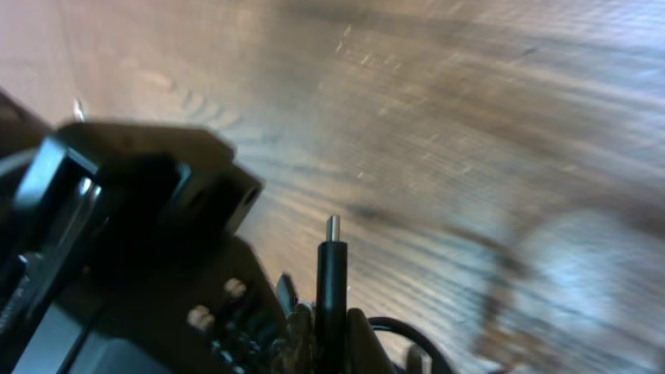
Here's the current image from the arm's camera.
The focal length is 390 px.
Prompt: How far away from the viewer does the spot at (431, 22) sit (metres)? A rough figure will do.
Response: 0.17 metres

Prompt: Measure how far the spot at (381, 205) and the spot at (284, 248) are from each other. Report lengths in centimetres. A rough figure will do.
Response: 12 centimetres

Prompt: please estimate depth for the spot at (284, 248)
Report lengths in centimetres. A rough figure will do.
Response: 31 centimetres

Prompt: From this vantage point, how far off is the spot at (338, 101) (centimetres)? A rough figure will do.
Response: 23 centimetres

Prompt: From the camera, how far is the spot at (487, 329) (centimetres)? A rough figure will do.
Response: 19 centimetres

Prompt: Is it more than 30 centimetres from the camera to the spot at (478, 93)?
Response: nope

